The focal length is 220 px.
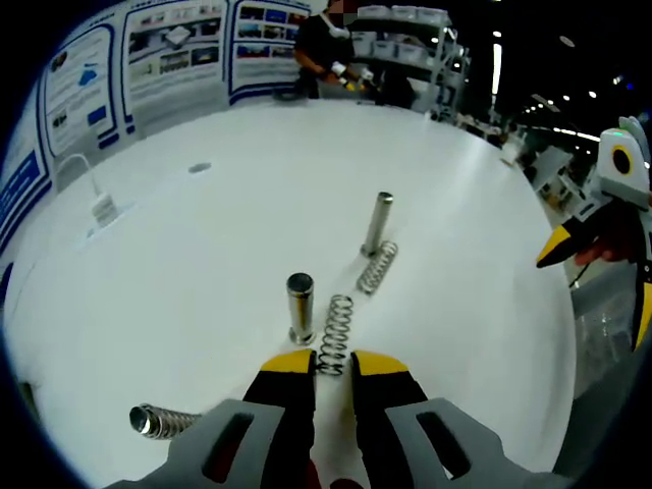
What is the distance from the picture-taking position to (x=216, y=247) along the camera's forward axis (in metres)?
0.174

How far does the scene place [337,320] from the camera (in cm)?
13.8

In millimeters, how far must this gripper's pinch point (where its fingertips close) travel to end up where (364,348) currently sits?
21

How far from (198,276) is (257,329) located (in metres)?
0.069

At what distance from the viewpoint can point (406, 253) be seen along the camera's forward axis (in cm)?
19.1

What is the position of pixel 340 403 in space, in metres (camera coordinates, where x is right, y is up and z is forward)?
(0.006, -0.087, 0.099)

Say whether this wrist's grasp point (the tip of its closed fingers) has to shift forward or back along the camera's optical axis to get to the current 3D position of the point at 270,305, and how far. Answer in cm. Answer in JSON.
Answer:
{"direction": "forward", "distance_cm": 2.6}

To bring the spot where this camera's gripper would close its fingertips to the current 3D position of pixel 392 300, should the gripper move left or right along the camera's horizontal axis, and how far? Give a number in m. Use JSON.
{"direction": "right", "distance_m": 0.044}

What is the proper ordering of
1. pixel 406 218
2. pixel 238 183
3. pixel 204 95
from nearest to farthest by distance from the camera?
pixel 406 218 → pixel 238 183 → pixel 204 95

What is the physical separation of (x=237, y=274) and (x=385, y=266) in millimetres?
119

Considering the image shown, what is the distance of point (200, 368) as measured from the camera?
0.333ft

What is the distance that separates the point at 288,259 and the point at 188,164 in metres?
0.289

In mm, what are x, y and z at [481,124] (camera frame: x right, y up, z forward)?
(3815, 3135, 3747)

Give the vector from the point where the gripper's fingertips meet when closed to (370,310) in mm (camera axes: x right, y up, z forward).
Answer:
(25, 16, 31)

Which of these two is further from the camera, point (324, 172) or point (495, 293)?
point (324, 172)

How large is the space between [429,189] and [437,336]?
233mm

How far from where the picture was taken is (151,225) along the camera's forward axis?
184 millimetres

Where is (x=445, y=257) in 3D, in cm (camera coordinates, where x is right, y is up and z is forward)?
(11.5, -0.7, 19.2)

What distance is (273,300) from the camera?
14.4 cm

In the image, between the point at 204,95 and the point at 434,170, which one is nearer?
the point at 434,170

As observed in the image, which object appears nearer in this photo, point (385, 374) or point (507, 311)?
point (385, 374)

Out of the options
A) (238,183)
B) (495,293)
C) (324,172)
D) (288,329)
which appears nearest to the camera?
(288,329)

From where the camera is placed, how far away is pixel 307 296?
0.088 m

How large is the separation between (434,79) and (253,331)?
7.614 feet

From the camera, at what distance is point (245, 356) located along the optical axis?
4.47 inches

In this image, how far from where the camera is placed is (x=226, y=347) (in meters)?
0.115

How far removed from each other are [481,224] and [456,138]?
2.581ft
